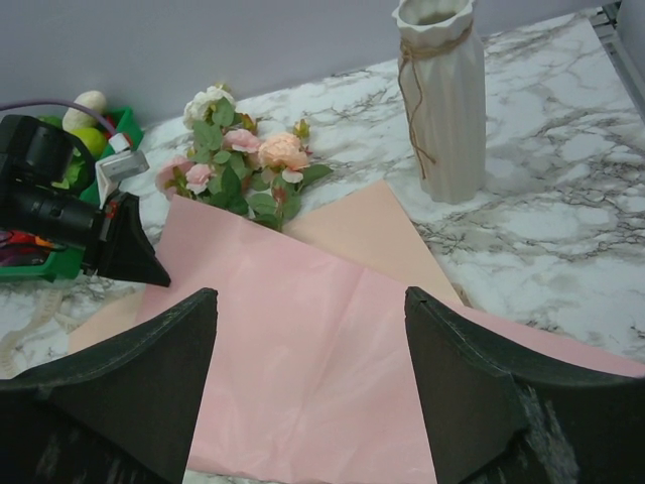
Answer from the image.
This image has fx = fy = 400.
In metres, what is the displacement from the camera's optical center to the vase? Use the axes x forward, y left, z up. [0.359, -0.106, 0.144]
